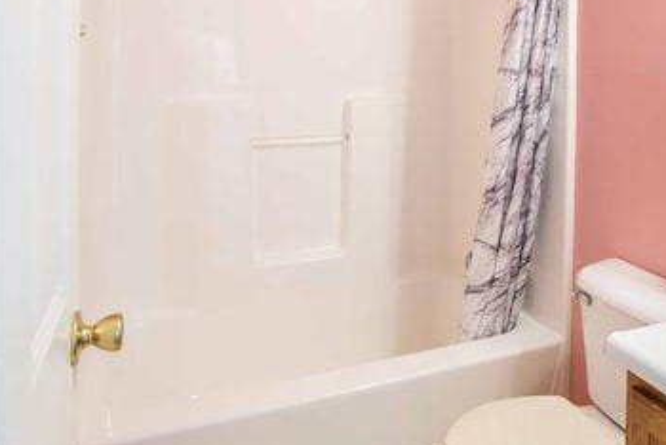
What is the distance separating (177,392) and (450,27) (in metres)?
1.81

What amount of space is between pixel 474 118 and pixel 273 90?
822 mm

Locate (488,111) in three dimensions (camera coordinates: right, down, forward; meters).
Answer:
(0.62, -0.44, 2.30)

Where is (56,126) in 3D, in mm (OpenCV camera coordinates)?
(-322, -117, 758)

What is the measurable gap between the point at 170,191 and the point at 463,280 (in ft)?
4.05

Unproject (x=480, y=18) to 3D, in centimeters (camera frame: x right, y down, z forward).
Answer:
(60, -83, 232)

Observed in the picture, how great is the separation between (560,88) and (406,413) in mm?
1128

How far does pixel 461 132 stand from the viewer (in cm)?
252

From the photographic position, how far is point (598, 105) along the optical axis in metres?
1.75

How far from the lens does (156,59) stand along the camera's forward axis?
2.22 metres

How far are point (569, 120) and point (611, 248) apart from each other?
1.40ft

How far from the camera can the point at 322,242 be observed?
2.55 metres

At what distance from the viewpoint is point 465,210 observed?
8.32ft

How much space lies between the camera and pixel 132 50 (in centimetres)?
218

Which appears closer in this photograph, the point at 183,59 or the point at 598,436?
the point at 598,436

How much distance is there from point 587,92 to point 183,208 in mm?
1496

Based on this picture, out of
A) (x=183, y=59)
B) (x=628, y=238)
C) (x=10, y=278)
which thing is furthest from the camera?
(x=183, y=59)

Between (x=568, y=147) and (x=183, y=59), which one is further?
(x=183, y=59)

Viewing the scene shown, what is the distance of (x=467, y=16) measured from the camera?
2.43 m

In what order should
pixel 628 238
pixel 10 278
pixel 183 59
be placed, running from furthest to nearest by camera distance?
1. pixel 183 59
2. pixel 628 238
3. pixel 10 278

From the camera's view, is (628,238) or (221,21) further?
(221,21)

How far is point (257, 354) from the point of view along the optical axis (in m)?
2.49

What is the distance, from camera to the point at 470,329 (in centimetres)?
204
